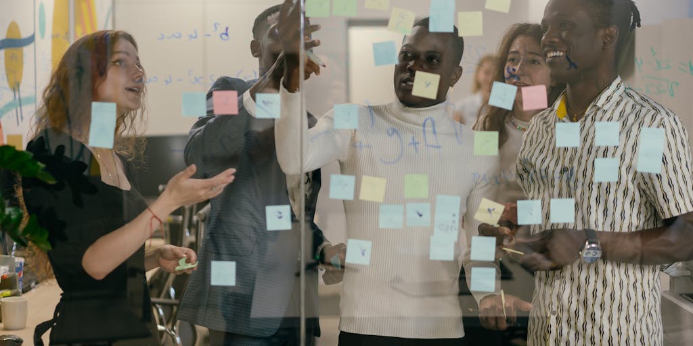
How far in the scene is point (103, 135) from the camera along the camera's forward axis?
6.54 ft

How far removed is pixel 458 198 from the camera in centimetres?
205

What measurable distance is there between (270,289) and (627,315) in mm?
1052

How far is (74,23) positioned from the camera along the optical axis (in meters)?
2.03

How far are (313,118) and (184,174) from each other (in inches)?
17.2

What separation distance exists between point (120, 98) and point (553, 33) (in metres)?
1.35

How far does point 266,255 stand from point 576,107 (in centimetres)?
106

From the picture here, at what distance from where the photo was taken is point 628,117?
76.4 inches

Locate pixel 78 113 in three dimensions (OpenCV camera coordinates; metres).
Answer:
(-0.81, -0.18, 1.99)

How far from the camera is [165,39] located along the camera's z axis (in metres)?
2.04

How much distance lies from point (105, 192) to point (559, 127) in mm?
1393

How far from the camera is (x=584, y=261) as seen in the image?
1.91 metres

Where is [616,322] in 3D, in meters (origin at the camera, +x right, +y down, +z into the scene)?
(0.76, 0.42, 1.84)

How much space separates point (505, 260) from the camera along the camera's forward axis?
2074mm

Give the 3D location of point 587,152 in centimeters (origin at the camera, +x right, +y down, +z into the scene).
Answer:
(72, -6, 197)

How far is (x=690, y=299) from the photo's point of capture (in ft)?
7.04

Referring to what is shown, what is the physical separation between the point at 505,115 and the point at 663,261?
0.63m

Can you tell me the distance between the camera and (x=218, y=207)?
6.70ft
